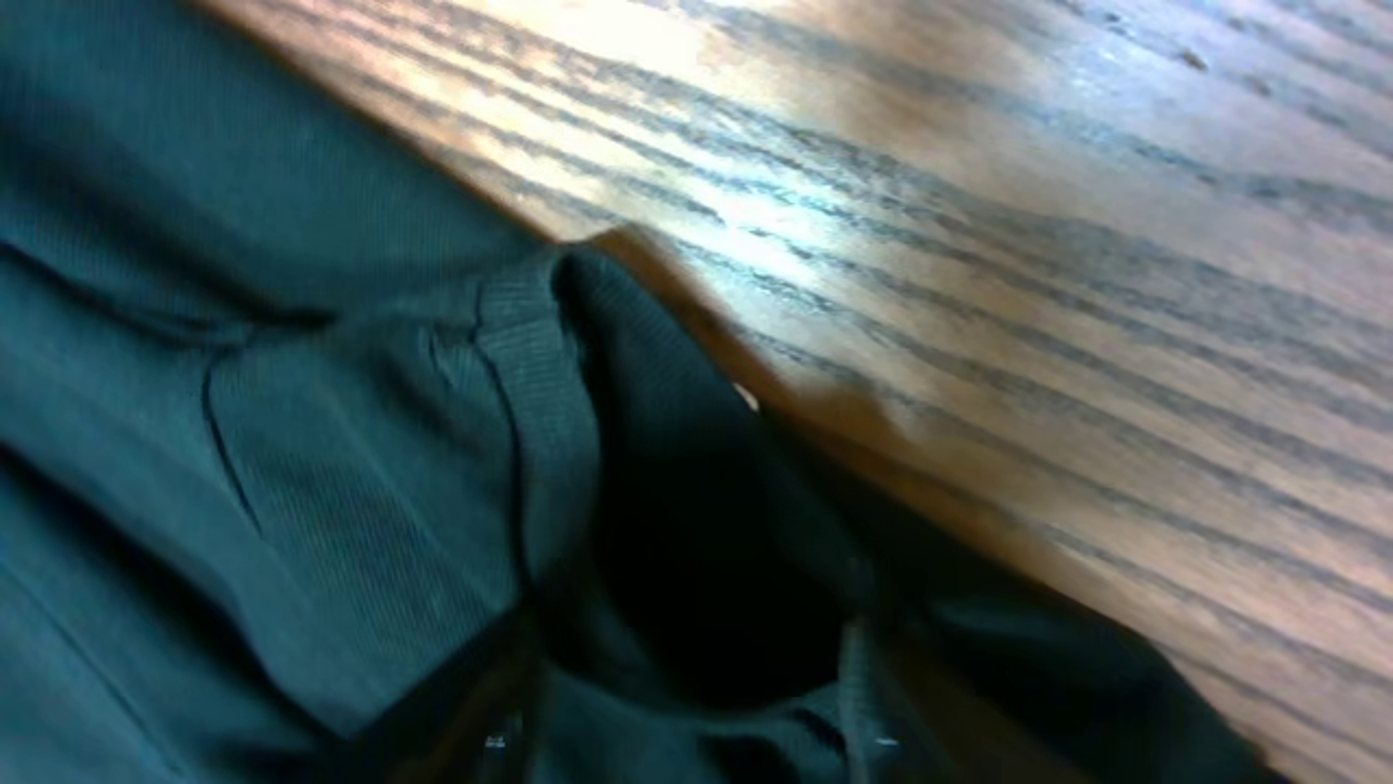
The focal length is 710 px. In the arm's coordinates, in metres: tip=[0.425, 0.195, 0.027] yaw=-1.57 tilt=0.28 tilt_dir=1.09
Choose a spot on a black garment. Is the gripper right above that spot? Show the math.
Black garment: pixel (388, 464)
Going straight down, the gripper lands at: (724, 561)
Gap right in the picture ≈ -0.059 m
Gap up in the picture ≈ 0.013 m
Picture right, in the arm's axes = (cos(yaw), sin(yaw)) = (cos(-1.57), sin(-1.57)) = (0.001, -1.000)
Picture up, in the arm's axes = (-sin(yaw), cos(yaw)) = (1.000, 0.001)
Move = gap right × picture right + gap up × picture up = -0.059 × (0.001, -1.000) + 0.013 × (1.000, 0.001) = (0.013, 0.059) m
Target = tip + move = (0.425, 0.195) + (0.013, 0.059) = (0.438, 0.254) m
Distance to move = √(0.013² + 0.059²) = 0.060 m
Lined up (within 0.02 m)? 0.060 ≥ 0.02, so no
